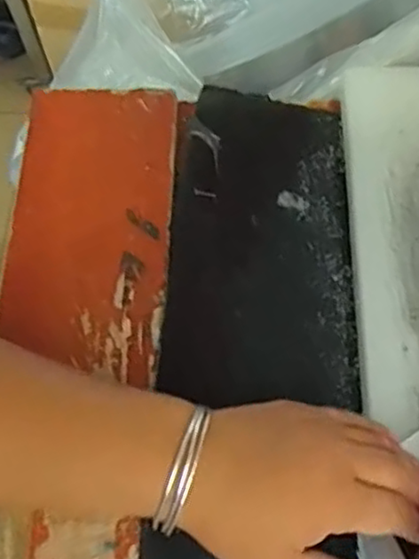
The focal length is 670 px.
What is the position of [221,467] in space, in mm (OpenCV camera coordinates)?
(8, 93, 352)

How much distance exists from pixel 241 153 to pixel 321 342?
0.157 metres

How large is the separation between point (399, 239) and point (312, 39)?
10.73 inches

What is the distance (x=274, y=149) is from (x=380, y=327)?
0.170m

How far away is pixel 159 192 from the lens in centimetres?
50.6

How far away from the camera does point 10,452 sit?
1.163ft

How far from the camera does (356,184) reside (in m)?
0.491

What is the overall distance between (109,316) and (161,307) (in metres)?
0.035

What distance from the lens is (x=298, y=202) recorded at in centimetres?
51.6

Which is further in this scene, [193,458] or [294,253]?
[294,253]

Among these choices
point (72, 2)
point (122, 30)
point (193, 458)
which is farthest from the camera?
point (72, 2)

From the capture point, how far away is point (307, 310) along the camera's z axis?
0.481 metres

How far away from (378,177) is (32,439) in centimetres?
29.2

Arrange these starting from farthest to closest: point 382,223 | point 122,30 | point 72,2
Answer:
1. point 72,2
2. point 122,30
3. point 382,223

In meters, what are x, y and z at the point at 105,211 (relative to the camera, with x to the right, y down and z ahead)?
(-0.072, -0.050, 0.495)

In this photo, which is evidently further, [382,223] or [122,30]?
[122,30]

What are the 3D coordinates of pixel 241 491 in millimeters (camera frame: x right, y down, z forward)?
(18, 105, 353)

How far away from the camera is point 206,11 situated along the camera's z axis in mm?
745

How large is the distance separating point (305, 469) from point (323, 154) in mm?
268

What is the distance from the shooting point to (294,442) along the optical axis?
362 mm

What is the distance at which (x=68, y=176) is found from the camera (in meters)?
0.500

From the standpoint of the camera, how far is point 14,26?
1.479 meters

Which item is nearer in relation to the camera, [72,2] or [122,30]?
[122,30]
